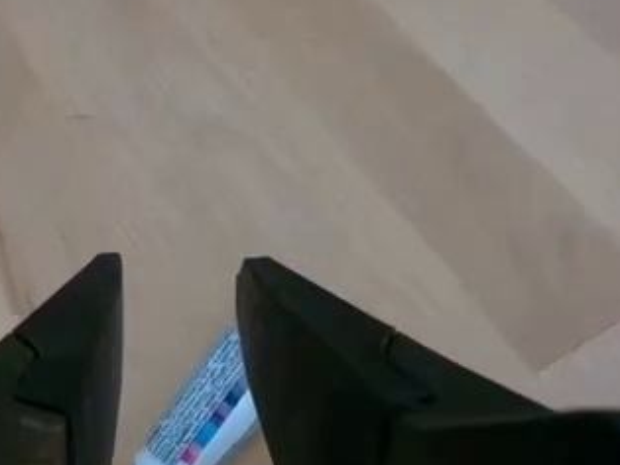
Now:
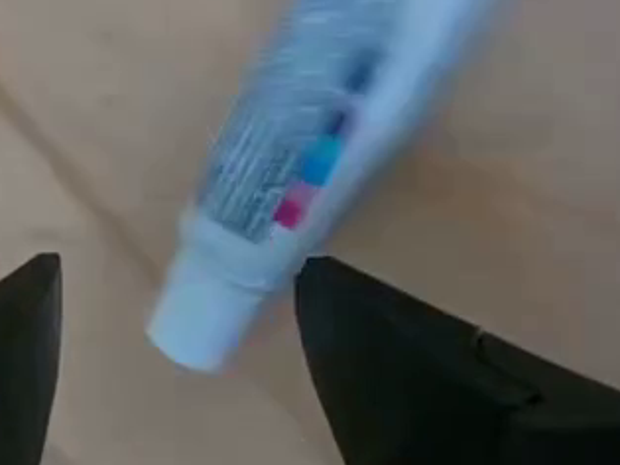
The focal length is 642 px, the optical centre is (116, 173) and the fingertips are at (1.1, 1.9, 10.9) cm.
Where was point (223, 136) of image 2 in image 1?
[163, 415]
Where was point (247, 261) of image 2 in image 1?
out of view
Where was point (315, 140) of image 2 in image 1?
[204, 423]
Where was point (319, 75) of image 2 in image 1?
[212, 392]
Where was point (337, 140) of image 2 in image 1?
[213, 425]
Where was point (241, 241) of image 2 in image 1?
out of view
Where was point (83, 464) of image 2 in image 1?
out of view
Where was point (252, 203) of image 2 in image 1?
[170, 449]
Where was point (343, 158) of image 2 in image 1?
[215, 435]
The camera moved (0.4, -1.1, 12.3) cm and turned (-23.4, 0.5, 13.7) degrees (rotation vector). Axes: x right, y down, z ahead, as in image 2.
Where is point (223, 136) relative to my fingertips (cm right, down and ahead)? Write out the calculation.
Match in image 1: (163, 415)
Lens distortion: small
Corrected for the turn = (163, 415) rotated by (23.4, -0.5, -13.7) degrees = (177, 128)
Shift in x = 177 - 223 = -46 px
Pixels from centre = 177 - 116 = 61 px
Depth = (focal length * move right - pixels from centre * move ahead) / shift = (642 * 0.4 - 61 * 12.3) / (-46) = (256.8 - 750.3) / (-46) = -493.5 / (-46) = 10.7 cm
Right of the camera = (x - centre x) * depth / focal length = (223 - 116) * 10.7 / 642 = 1.8 cm
Down from the camera = (y - centre y) * depth / focal length = (136 - 173) * 10.7 / 642 = -0.6 cm
From the fingertips = (right, down, depth) - fingertips = (1.8, -0.6, 10.7) - (1.1, 1.9, 10.9) = (0.7, -2.5, -0.2) cm
Between the fingers? no
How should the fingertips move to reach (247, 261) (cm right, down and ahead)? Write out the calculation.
Match in image 1: out of view, so can't triangulate
Depth: about 10.8 cm
Right of the camera = (x - centre x) * depth / focal length = (247 - 116) * 10.8 / 642 = 2.2 cm
Down from the camera = (y - centre y) * depth / focal length = (261 - 173) * 10.8 / 642 = 1.5 cm
From the fingertips = (right, down, depth) - fingertips = (2.2, 1.5, 10.8) - (1.1, 1.9, 10.9) = (1.1, -0.4, -0.1) cm
Between the fingers? yes
